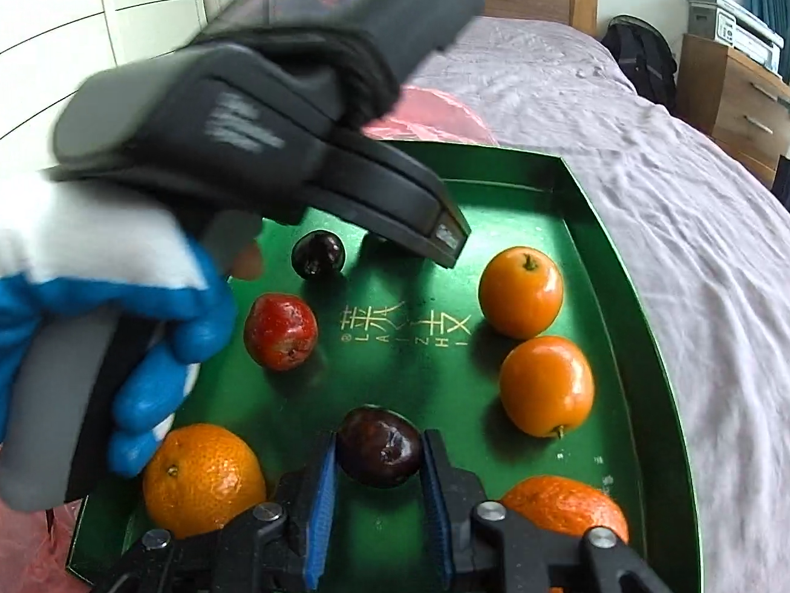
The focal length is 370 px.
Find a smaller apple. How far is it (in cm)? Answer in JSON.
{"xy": [279, 327], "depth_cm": 14.8}
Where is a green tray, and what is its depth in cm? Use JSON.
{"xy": [406, 340], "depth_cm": 17.0}
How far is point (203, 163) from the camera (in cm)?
4.7
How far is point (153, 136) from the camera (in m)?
0.04
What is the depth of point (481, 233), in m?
0.22
